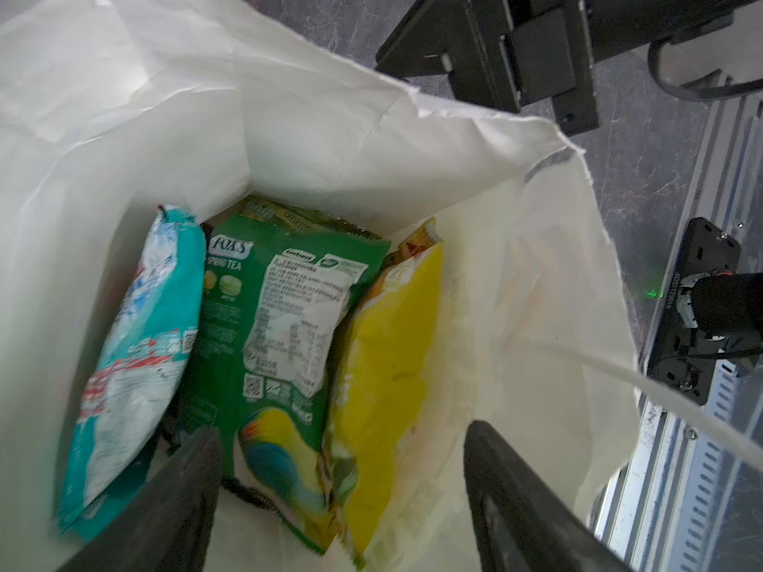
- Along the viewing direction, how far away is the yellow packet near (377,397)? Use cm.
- Looks like 16.5 cm.
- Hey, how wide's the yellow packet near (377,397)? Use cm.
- I'd estimate 4.6 cm.
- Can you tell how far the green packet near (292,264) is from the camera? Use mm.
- Looks like 210 mm.
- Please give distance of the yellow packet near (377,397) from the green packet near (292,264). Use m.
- Around 0.084 m.
